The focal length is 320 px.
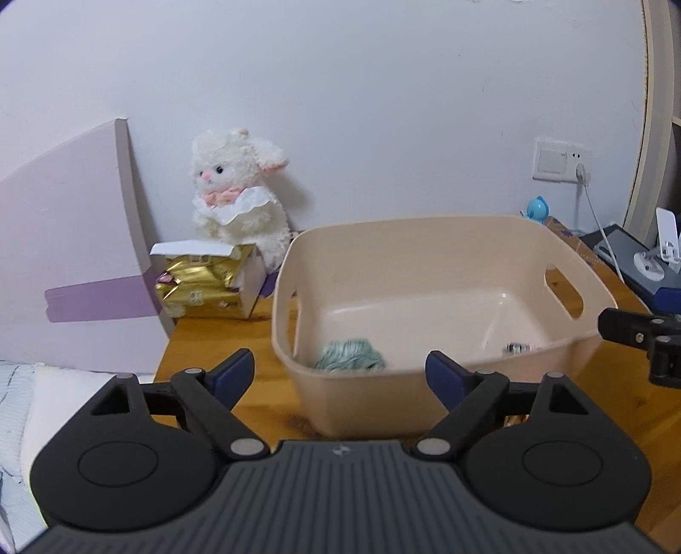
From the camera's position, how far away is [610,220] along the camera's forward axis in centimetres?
62.6

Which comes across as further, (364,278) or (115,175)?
(115,175)

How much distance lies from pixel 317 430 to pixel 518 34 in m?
0.698

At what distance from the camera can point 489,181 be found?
56.9 cm

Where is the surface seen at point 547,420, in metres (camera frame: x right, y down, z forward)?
(0.050, 0.035, 0.060)

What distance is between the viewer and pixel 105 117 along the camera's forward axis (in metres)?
0.429

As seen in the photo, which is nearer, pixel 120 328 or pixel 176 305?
pixel 176 305

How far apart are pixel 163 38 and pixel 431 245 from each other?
0.558m

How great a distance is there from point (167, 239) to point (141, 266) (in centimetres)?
9.9

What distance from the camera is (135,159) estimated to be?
0.491 m

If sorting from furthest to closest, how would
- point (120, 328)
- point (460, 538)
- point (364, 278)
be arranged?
1. point (120, 328)
2. point (364, 278)
3. point (460, 538)

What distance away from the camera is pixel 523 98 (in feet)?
1.528

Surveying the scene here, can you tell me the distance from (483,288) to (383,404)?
260 mm

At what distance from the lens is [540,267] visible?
333 millimetres

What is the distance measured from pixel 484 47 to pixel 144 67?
0.605 metres

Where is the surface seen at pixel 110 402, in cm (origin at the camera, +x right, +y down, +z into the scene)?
(-7.1, 3.8, 7.3)

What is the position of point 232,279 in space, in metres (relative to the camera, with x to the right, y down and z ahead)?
(-0.138, 0.003, 0.390)

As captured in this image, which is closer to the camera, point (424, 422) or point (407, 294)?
point (424, 422)

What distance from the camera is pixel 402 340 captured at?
1.178 ft

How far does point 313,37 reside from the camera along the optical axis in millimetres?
406

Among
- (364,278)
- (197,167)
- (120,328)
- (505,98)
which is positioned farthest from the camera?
(120,328)

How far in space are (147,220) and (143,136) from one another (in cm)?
17.9

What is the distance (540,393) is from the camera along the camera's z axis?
0.075m
